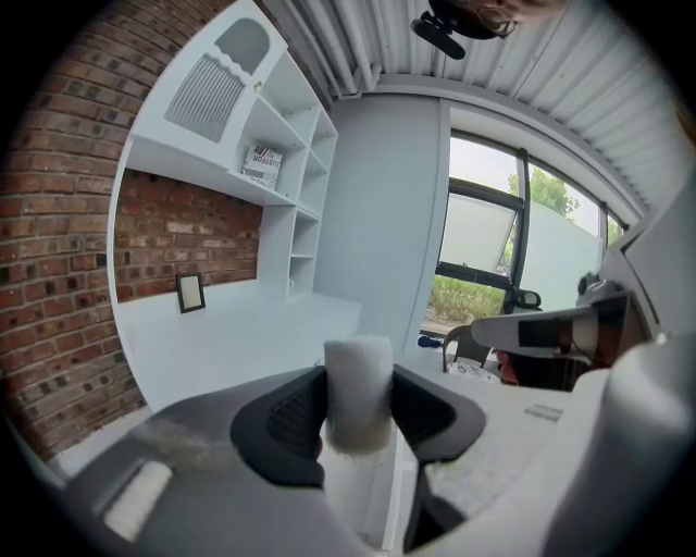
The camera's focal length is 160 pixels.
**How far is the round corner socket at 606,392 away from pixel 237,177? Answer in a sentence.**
I can't find the round corner socket in this picture.

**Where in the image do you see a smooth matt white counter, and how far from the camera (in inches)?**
239,337, 17.4 inches

